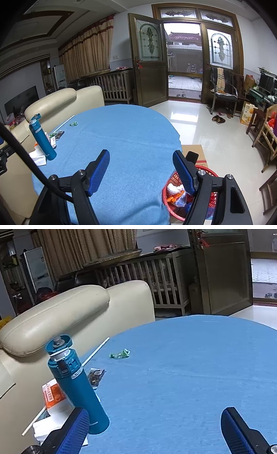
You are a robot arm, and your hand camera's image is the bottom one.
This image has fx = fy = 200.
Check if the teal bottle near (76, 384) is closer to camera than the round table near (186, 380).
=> Yes
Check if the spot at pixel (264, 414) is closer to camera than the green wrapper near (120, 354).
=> Yes
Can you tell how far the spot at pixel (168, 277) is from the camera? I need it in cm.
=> 216.8 cm
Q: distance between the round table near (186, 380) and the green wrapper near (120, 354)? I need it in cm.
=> 28.1 cm
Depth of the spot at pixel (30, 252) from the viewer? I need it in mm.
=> 3575 mm
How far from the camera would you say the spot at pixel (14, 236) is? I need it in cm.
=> 339.8 cm
